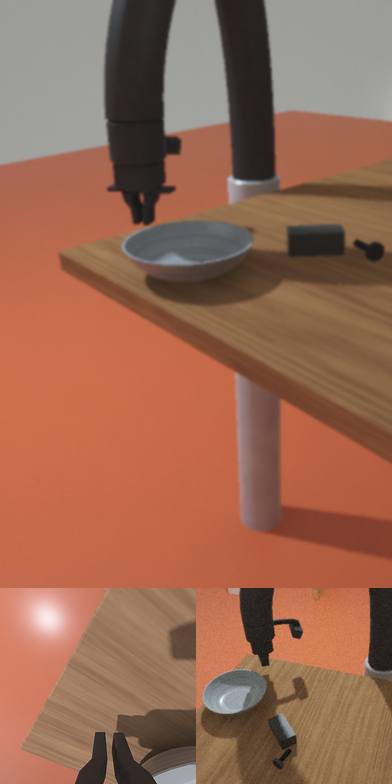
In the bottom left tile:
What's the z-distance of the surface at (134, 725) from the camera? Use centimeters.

~13.4 cm

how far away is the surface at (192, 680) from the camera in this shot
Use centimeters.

~11.2 cm

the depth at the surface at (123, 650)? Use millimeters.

~100 mm

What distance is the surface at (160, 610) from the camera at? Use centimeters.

~8.8 cm

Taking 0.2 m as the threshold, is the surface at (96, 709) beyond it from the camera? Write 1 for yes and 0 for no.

0

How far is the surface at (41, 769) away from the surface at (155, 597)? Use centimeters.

~182.5 cm

